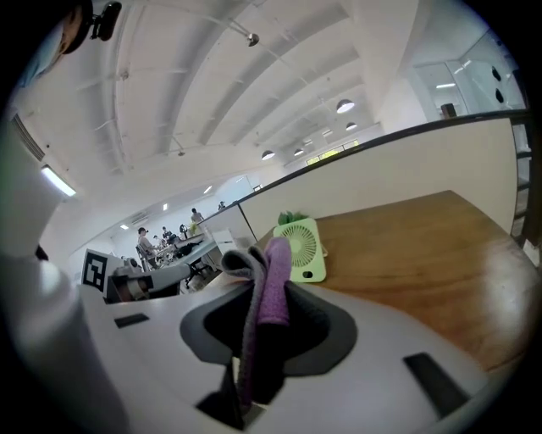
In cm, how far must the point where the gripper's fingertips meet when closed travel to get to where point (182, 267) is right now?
15.7

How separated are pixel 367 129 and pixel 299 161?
3366 mm

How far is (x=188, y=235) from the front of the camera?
2.238 meters

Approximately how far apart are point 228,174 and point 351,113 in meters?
5.638

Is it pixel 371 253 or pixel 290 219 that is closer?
pixel 371 253

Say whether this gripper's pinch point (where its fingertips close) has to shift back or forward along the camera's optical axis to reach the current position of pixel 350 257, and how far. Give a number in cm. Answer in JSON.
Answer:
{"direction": "forward", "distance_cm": 20.9}

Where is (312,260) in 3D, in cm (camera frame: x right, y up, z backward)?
(10.0, -10.8, -30.9)

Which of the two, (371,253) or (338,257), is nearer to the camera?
(371,253)

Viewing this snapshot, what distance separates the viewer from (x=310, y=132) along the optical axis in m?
5.115

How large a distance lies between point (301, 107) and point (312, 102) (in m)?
0.406

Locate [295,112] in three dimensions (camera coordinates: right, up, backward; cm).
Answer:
(86.2, 395.4, -392.5)

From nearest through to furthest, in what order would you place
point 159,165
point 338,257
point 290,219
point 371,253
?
point 371,253 → point 338,257 → point 290,219 → point 159,165

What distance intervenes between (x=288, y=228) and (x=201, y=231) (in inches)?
75.79

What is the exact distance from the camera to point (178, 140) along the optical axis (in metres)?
2.958

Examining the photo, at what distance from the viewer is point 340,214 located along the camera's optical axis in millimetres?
598

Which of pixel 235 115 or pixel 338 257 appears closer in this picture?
pixel 338 257

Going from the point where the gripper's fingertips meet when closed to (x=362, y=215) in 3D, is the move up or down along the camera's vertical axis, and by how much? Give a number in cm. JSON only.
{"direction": "up", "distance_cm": 6.4}

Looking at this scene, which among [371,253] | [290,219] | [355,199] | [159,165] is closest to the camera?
[371,253]

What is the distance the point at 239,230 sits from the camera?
1.200 metres

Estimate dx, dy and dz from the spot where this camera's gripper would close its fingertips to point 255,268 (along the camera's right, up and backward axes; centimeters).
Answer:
(-0.8, 1.2, 0.5)

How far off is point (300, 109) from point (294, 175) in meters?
5.003

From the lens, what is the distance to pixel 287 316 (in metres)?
0.079

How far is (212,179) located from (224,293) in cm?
485.6

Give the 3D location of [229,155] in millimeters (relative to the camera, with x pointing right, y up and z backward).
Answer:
(-1688, 2473, -4595)

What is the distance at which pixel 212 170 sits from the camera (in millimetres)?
4187

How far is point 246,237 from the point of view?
3.844 ft

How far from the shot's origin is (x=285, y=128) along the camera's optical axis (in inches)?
182.53
